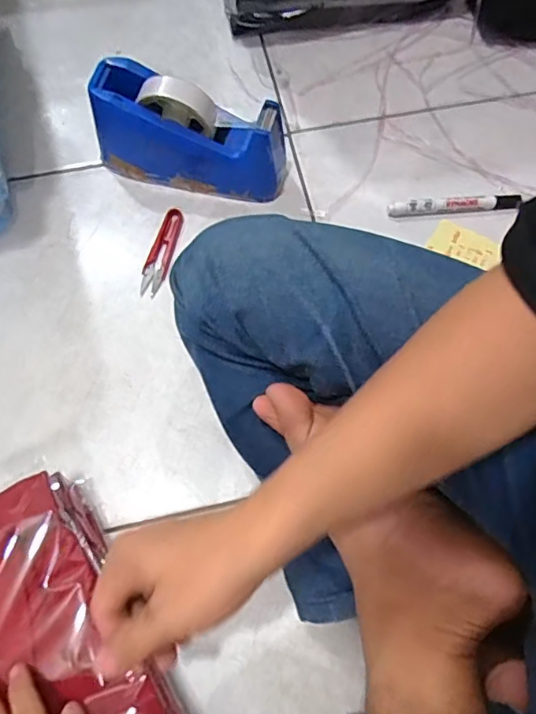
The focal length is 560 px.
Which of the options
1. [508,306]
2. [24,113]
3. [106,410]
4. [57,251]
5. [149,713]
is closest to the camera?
[508,306]

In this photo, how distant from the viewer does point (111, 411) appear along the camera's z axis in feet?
1.767

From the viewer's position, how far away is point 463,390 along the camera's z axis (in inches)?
12.08

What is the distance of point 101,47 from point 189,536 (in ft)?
2.103

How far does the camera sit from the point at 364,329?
1.339 ft

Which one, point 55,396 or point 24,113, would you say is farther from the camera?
point 24,113

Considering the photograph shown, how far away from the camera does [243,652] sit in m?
0.472

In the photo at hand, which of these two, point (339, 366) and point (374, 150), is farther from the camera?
point (374, 150)

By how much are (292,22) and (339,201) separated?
255mm

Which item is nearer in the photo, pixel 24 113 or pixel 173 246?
pixel 173 246

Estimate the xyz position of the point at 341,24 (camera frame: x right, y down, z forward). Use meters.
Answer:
(0.092, -0.414, 0.698)

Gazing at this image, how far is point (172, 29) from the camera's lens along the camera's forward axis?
27.80 inches

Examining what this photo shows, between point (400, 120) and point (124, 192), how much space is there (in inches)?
13.02

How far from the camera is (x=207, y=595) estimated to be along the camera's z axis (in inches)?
11.98

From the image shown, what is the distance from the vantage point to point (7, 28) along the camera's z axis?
689mm

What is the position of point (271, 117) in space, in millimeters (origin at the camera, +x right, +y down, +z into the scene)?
(3, -232, 544)

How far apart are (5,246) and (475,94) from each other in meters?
0.569

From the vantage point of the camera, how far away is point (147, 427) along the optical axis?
1.762ft

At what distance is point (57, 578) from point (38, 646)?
47mm

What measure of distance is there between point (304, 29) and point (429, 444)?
592 mm

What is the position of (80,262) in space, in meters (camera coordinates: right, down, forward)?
(-0.197, -0.099, 0.591)

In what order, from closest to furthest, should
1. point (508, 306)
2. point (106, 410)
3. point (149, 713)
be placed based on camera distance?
point (508, 306) < point (149, 713) < point (106, 410)

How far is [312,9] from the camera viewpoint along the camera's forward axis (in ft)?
2.232
